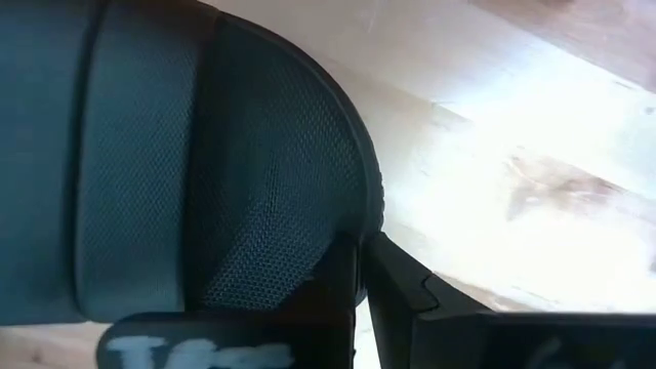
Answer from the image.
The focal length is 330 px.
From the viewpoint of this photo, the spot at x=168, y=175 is 11.5 centimetres away.
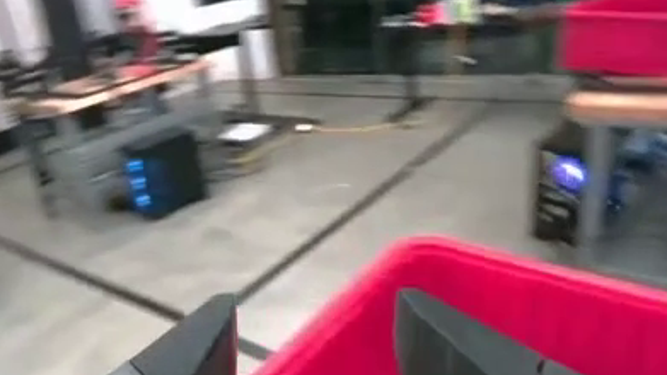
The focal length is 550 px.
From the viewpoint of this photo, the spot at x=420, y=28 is 465.0 centimetres away.
